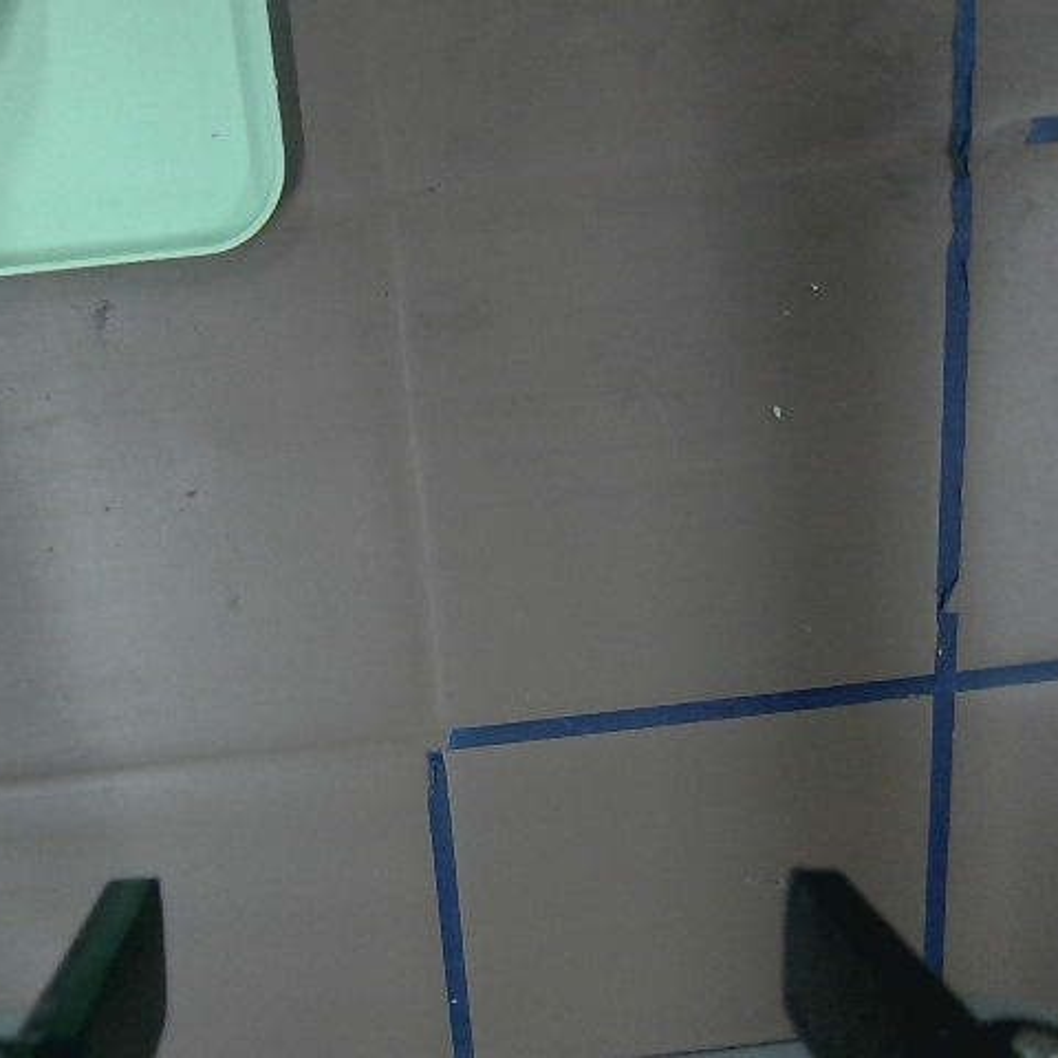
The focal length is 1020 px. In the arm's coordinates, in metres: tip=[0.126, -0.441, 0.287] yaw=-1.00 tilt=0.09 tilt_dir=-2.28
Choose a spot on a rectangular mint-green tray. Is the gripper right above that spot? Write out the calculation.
Rectangular mint-green tray: at (87, 131)
Spot straight below the gripper: (407, 539)
Offset right in the picture ≈ -0.120 m
Offset up in the picture ≈ 0.168 m
Picture right, in the arm's axes = (cos(yaw), sin(yaw)) = (cos(-1.00), sin(-1.00)) = (0.540, -0.841)
Picture up, in the arm's axes = (-sin(yaw), cos(yaw)) = (0.841, 0.540)
Move = offset right × picture right + offset up × picture up = -0.120 × (0.540, -0.841) + 0.168 × (0.841, 0.540) = (0.076, 0.192) m
Target = tip + move = (0.126, -0.441) + (0.076, 0.192) = (0.202, -0.249) m
Distance to move = √(0.076² + 0.192²) = 0.206 m
Lined up (within 0.02 m)? 0.206 ≥ 0.02, so no
